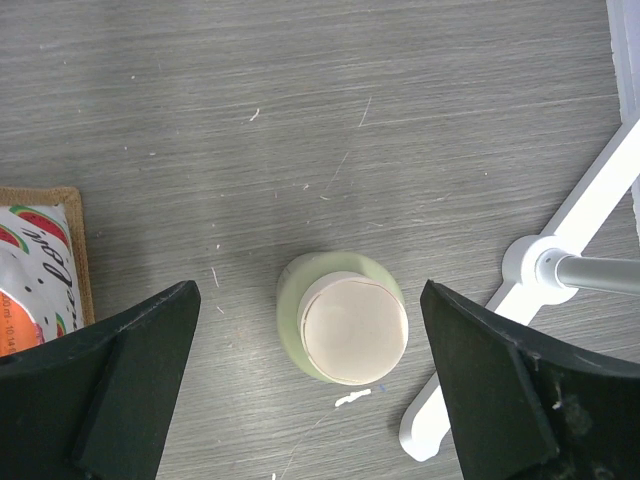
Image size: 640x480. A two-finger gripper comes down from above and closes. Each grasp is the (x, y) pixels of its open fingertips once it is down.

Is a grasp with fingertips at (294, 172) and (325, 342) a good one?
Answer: No

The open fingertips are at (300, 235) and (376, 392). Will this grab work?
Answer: Yes

